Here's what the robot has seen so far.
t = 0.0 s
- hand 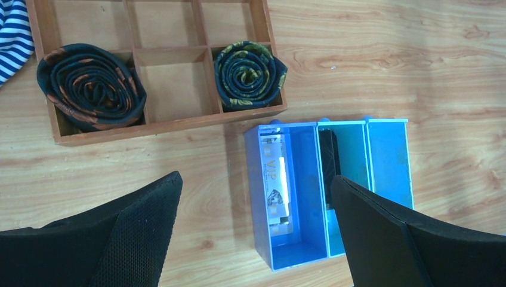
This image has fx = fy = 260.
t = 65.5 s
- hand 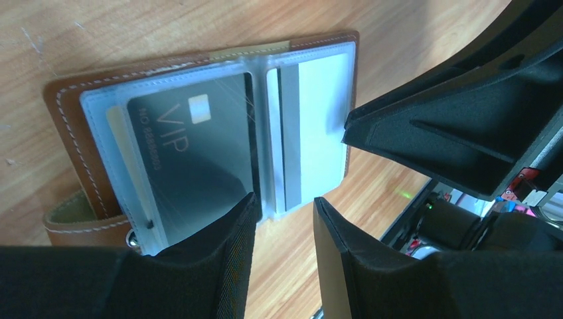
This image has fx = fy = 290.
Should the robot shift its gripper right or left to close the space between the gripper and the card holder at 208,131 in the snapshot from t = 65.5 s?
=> Left
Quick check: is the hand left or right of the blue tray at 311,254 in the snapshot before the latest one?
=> Left
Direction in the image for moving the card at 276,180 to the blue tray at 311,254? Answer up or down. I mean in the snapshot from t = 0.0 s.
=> Down
